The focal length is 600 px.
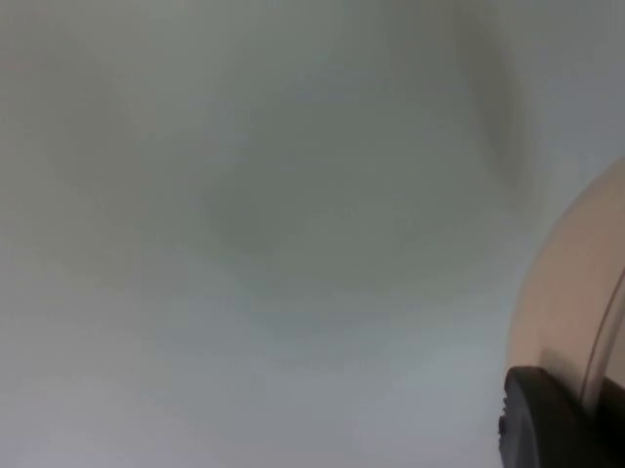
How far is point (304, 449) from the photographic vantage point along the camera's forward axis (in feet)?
0.94

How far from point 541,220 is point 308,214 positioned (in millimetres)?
112

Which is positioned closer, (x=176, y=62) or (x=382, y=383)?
(x=176, y=62)

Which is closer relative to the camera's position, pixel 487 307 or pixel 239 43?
pixel 239 43

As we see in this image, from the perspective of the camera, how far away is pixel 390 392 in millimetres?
289

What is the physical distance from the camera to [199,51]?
26.1 cm

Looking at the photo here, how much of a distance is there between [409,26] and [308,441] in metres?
0.20

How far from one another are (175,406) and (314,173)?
0.411ft

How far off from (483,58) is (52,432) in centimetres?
25.9

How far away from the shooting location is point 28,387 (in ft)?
0.88

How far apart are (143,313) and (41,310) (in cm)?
4.3

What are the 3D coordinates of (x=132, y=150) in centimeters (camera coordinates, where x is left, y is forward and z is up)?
(8.0, 26.3, 4.1)

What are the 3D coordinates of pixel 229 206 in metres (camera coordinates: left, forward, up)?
(0.039, 0.270, 0.017)

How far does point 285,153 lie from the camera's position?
270mm

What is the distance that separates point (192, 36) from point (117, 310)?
0.12 meters

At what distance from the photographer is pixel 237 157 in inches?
10.56

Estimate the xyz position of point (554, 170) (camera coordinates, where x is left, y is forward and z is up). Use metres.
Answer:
(-0.112, 0.285, 0.035)

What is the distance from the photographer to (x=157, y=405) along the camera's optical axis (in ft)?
0.91

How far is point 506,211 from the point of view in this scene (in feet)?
0.93

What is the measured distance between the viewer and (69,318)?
26.8 cm
